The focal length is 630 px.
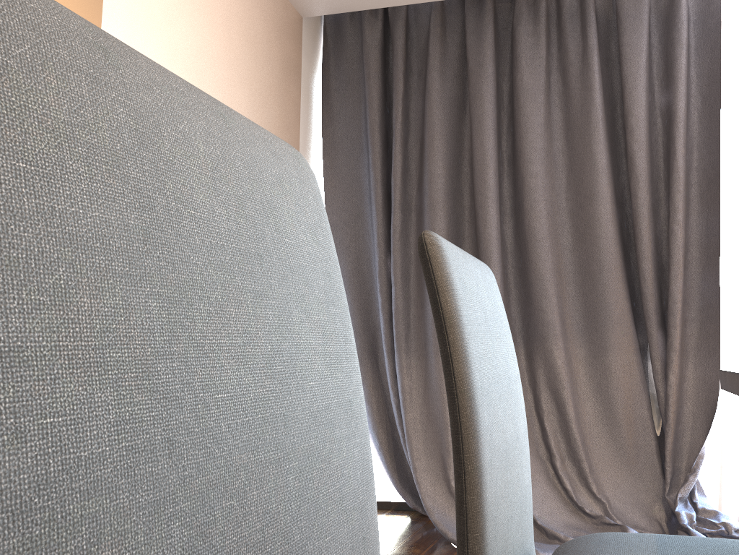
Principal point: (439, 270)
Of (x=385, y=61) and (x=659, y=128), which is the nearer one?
(x=659, y=128)

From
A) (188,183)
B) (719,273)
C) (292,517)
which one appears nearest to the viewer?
(188,183)

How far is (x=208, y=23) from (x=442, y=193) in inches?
50.6

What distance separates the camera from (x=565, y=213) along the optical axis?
314cm

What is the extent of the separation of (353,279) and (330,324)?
2.90 m

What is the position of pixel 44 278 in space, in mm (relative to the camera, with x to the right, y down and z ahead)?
(-148, 3, 239)

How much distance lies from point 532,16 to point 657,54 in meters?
0.66

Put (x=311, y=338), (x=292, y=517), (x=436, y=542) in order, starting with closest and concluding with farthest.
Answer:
1. (x=292, y=517)
2. (x=311, y=338)
3. (x=436, y=542)

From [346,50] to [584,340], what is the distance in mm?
2010

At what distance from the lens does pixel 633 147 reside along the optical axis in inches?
119

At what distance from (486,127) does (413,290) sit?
0.88 m

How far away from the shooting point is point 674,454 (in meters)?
2.87

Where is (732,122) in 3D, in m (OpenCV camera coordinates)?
(1.48, -0.75, 3.20)

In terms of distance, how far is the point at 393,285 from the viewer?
3143 millimetres

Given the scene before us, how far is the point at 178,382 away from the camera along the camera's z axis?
29 centimetres

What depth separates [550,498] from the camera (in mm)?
2823

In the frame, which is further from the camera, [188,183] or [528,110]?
[528,110]

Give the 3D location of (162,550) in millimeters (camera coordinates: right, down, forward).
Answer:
(-116, 116, 265)

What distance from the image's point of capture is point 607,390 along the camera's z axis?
2.96 m

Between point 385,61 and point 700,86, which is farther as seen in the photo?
point 385,61

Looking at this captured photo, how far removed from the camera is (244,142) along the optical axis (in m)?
0.42

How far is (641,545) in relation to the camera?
3.32ft

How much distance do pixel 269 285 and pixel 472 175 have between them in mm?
2896
